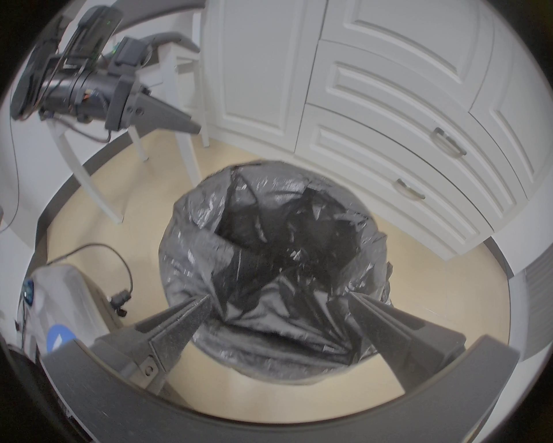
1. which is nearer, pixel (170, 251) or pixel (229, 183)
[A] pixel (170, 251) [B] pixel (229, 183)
A
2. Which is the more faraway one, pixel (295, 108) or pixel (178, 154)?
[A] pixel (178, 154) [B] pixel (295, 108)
A
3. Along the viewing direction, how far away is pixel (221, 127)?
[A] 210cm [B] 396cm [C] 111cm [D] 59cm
D
